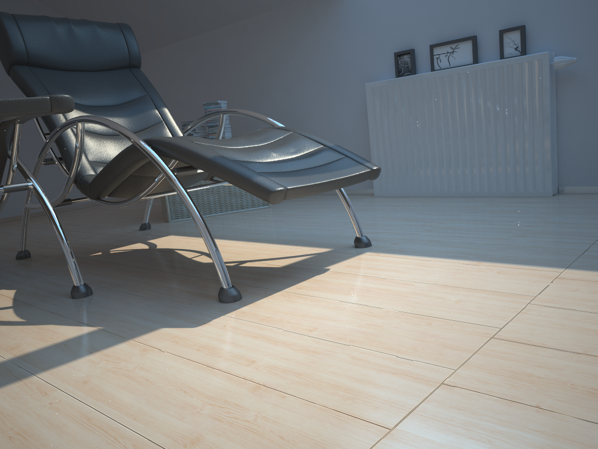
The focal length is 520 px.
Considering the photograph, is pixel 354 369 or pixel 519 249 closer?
pixel 354 369

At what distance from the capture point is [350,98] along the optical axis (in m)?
3.85

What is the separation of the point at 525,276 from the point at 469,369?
66 cm

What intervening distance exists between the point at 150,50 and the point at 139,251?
3.38m

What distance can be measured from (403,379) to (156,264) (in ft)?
5.05

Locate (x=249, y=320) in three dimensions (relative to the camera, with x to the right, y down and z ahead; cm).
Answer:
(-14, 27, 147)

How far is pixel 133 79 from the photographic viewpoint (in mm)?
2915

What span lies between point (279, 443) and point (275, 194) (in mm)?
849

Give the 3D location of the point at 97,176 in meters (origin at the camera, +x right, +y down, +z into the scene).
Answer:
(-0.85, -0.20, 2.18)

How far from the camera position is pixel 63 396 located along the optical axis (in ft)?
3.70

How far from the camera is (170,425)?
963 millimetres

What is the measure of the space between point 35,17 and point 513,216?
2.59m

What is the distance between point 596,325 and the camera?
119cm

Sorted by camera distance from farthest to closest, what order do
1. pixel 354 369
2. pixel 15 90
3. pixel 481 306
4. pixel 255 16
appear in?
pixel 15 90 → pixel 255 16 → pixel 481 306 → pixel 354 369

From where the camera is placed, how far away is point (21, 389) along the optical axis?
3.89 ft

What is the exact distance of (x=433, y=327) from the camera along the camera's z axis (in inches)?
50.6

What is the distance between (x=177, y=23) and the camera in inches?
185

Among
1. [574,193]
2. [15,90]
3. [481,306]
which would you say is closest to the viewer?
[481,306]

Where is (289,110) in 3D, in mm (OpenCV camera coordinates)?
(-75, -936, 4269)

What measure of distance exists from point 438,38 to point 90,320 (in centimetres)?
274

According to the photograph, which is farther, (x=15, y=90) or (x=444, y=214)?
(x=15, y=90)

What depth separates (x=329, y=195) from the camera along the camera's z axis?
4116 mm

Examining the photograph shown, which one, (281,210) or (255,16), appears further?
(255,16)
